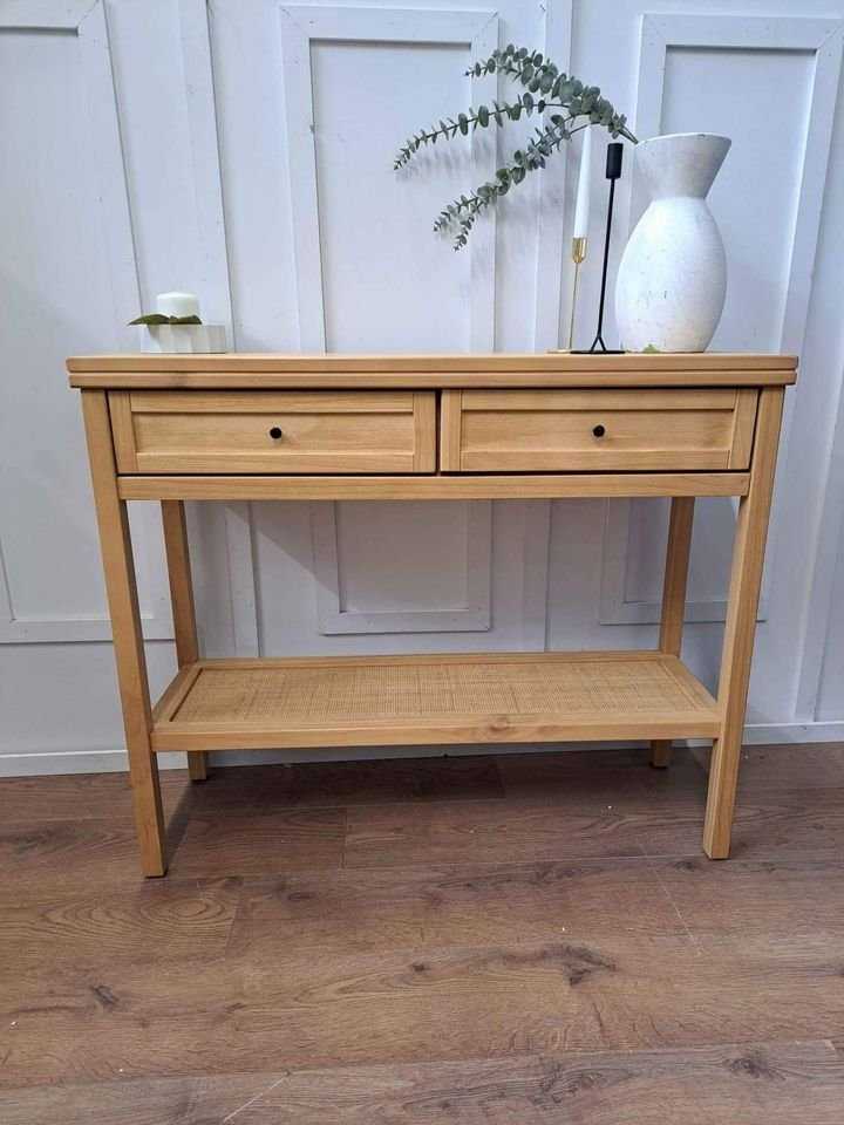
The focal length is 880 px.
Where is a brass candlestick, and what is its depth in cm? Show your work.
Location: (577, 274)
Opposite edges: (570, 350), (584, 234)
Size in the image = √((584 − 570)² + (350 − 234)²) = 117 px
Actual size ≈ 18.5 cm
Depth = focal length × actual size ÷ size in the image = 880 × 18.5 ÷ 117 = 139.1 cm
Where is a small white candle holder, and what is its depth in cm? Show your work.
Location: (181, 332)
Opposite edges: (137, 325), (224, 336)
Size in the image = √((224 − 137)² + (336 − 325)²) = 88 px
Actual size ≈ 12.8 cm
Depth = focal length × actual size ÷ size in the image = 880 × 12.8 ÷ 88 = 128.0 cm
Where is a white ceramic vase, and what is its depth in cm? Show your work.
Location: (674, 250)
Opposite edges: (662, 350), (686, 133)
Size in the image = √((686 − 662)² + (350 − 133)²) = 218 px
Actual size ≈ 31.3 cm
Depth = focal length × actual size ÷ size in the image = 880 × 31.3 ÷ 218 = 126.3 cm
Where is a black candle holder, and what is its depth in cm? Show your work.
Location: (611, 176)
Opposite edges: (599, 352), (616, 141)
Size in the image = √((616 − 599)² + (352 − 141)²) = 212 px
Actual size ≈ 31.8 cm
Depth = focal length × actual size ÷ size in the image = 880 × 31.8 ÷ 212 = 132.0 cm
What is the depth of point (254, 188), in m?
1.425
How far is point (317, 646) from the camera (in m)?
1.638
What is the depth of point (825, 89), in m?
1.437
